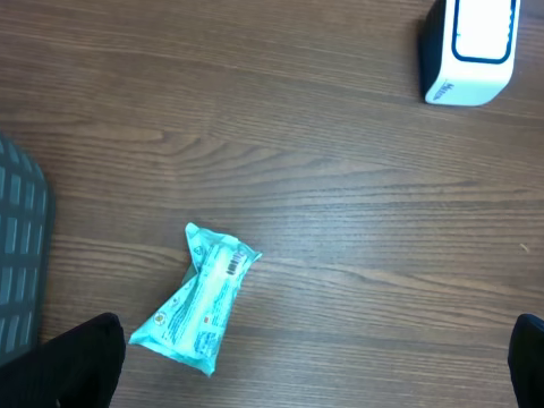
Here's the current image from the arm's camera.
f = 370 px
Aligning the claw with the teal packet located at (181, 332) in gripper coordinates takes 118 mm left and 180 mm down.
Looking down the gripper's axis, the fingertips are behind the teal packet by 179 mm.
